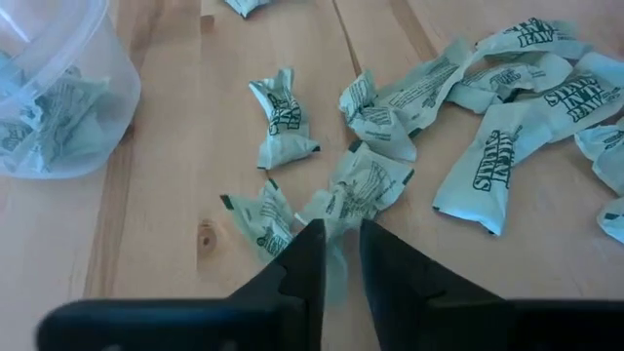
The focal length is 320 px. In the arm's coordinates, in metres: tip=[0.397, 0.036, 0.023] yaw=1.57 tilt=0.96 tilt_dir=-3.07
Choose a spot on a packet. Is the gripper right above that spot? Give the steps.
Packet: pixel (289, 145)
Going straight down, the gripper lands at: (344, 241)
Error right in the picture ≈ -0.022 m
Error up in the picture ≈ 0.043 m
Picture right, in the arm's axes = (cos(yaw), sin(yaw)) = (cos(1.57), sin(1.57)) = (0.001, 1.000)
Picture up, in the arm's axes = (-sin(yaw), cos(yaw)) = (-1.000, 0.001)
Move = error right × picture right + error up × picture up = -0.022 × (0.001, 1.000) + 0.043 × (-1.000, 0.001) = (-0.043, -0.022) m
Goal = tip + move = (0.397, 0.036) + (-0.043, -0.022) = (0.354, 0.014) m
Distance to move = √((-0.043)² + (-0.022)²) = 0.048 m
Lined up (within 0.02 m)? 0.048 ≥ 0.02, so no
